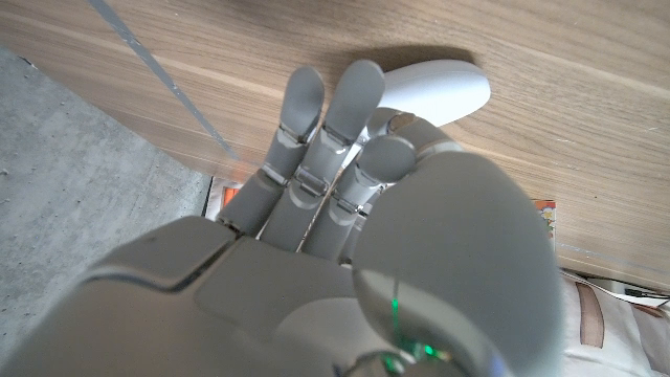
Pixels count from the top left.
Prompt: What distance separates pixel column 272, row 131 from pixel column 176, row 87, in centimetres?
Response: 11.7 cm

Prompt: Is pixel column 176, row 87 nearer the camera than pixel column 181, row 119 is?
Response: Yes

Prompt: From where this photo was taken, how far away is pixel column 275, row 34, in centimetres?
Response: 17.0 cm

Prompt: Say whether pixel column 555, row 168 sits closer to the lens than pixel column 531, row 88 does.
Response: No

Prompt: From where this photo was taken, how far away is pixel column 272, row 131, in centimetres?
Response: 32.4 cm

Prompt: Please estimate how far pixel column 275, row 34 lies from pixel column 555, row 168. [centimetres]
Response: 29.0 cm

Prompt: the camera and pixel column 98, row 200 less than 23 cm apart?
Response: No

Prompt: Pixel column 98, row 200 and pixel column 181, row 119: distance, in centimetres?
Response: 26.1 cm

